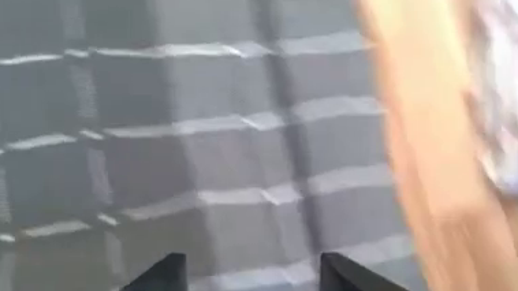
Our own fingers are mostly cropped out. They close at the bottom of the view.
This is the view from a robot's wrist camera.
Input: Find: distance between gripper tips and the cloth located at (63, 115). I need it in cm. Reply in plain English.
Output: The cloth located at (63, 115) sits 9.9 centimetres from the gripper's fingertips.
